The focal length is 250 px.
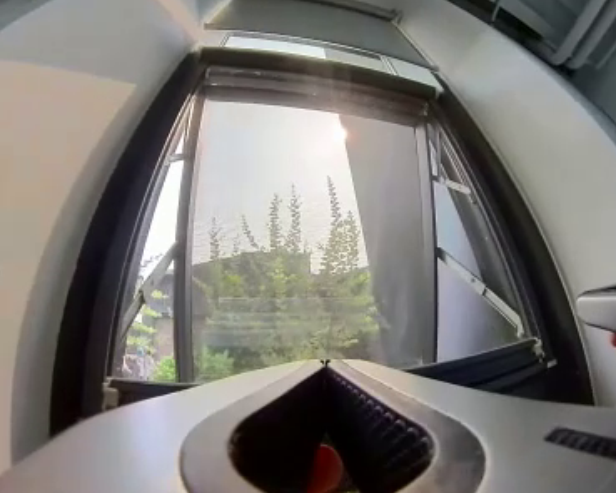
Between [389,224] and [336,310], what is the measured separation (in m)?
0.287

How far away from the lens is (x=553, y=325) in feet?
1.086

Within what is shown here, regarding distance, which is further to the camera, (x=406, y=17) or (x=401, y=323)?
(x=406, y=17)

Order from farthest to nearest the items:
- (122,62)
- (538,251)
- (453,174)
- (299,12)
(299,12), (453,174), (538,251), (122,62)

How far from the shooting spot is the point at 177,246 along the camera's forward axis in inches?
21.89

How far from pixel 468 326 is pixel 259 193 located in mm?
663

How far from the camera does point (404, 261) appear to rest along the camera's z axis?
70.5 centimetres

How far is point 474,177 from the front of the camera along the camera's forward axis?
50.4cm

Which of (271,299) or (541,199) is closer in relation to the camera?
(541,199)

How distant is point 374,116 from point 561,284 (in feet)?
2.171

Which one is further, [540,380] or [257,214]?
[257,214]

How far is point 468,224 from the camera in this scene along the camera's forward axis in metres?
0.576

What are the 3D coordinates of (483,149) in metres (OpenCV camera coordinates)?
(0.434, -0.242, 0.517)

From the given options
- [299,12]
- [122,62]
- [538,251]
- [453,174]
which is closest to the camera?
[122,62]

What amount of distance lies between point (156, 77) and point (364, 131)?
1.850 feet

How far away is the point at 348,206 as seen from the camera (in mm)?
682

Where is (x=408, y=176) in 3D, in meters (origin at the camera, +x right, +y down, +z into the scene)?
(0.309, -0.218, 0.727)

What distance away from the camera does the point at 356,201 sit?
0.687 metres

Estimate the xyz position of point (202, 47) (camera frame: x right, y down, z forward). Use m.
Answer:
(-0.286, -0.515, 0.535)

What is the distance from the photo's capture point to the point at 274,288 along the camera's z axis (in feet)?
2.069

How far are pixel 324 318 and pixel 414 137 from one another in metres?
0.635

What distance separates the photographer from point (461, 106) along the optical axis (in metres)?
0.597

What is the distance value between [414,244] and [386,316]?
230 millimetres
